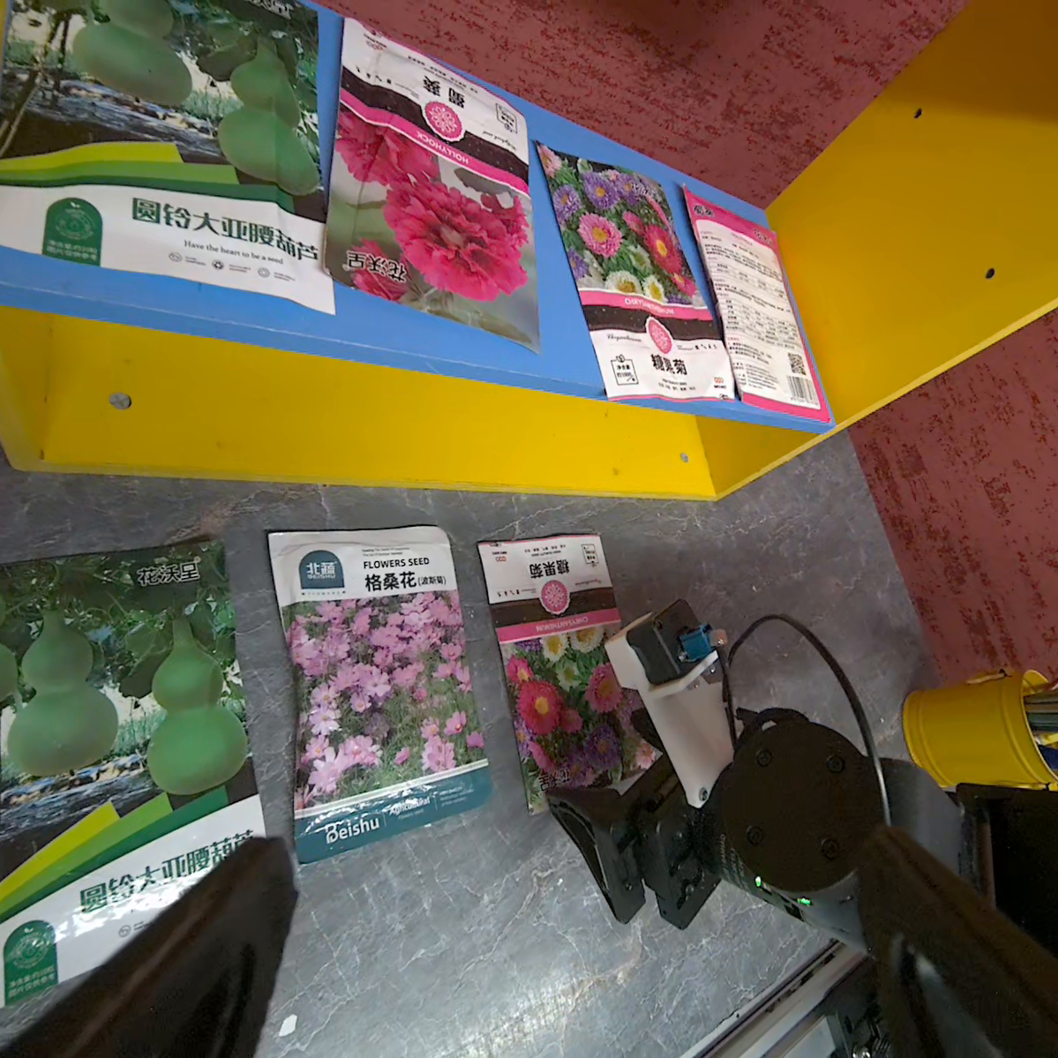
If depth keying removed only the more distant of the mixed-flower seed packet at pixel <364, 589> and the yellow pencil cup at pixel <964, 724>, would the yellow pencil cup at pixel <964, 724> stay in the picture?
No

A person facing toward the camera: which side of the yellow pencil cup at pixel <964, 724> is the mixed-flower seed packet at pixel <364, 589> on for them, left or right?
Right

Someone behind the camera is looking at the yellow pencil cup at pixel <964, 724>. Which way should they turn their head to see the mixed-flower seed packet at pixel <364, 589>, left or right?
Left

